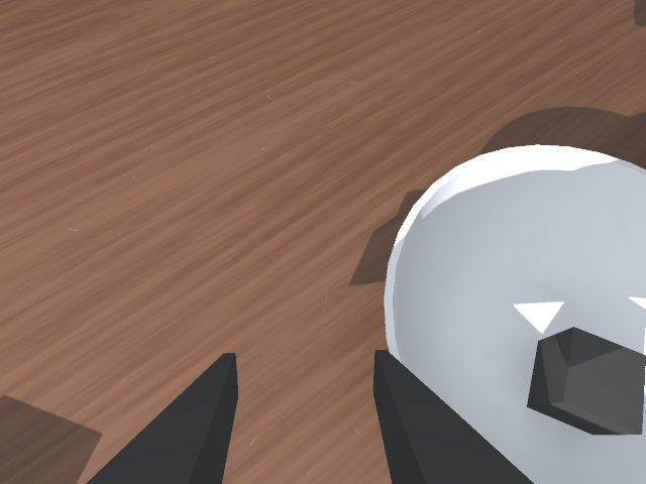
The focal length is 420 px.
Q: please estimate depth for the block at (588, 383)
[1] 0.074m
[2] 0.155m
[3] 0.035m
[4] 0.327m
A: 2
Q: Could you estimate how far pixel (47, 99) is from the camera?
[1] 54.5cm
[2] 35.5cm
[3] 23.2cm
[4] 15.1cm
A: 3
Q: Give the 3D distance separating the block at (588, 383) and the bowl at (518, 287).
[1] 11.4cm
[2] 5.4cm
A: 2
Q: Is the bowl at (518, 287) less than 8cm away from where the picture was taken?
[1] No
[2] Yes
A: 1
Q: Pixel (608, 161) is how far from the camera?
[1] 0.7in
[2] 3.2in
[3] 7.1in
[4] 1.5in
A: 3
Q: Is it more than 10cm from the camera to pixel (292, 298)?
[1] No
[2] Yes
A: 2
